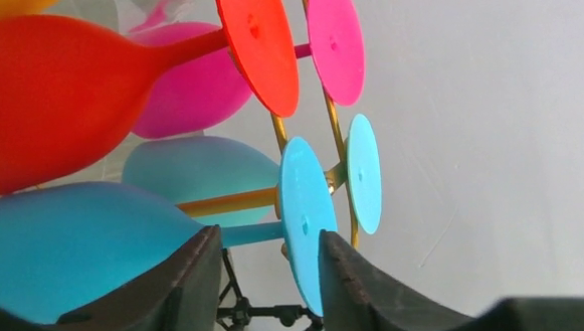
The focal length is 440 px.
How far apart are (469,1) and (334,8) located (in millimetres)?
439

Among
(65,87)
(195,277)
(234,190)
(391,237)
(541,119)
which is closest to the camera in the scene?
(195,277)

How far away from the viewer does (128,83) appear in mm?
182

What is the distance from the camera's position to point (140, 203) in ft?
0.653

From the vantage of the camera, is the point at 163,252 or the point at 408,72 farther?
the point at 408,72

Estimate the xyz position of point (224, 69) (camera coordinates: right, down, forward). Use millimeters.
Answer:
(-41, -57, 262)

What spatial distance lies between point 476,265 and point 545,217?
4.59 inches

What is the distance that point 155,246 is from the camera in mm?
191

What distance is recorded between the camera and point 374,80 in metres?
0.671

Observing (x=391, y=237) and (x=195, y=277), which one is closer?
(x=195, y=277)

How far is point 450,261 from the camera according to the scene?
0.674 meters

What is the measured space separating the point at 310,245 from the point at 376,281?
0.262 ft

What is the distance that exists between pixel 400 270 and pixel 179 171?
0.513 metres

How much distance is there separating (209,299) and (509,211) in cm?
61.8

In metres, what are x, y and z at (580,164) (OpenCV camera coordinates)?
(0.389, -0.001, 0.598)

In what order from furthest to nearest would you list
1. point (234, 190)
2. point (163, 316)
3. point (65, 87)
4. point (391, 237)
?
point (391, 237) → point (234, 190) → point (65, 87) → point (163, 316)

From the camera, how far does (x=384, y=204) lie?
2.277 ft

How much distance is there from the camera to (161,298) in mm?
83

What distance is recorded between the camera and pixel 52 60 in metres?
0.178

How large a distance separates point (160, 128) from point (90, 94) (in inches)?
3.65

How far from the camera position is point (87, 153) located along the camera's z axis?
0.645 feet

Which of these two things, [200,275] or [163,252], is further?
[163,252]

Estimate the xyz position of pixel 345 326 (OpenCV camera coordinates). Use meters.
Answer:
(0.011, 0.033, 0.087)
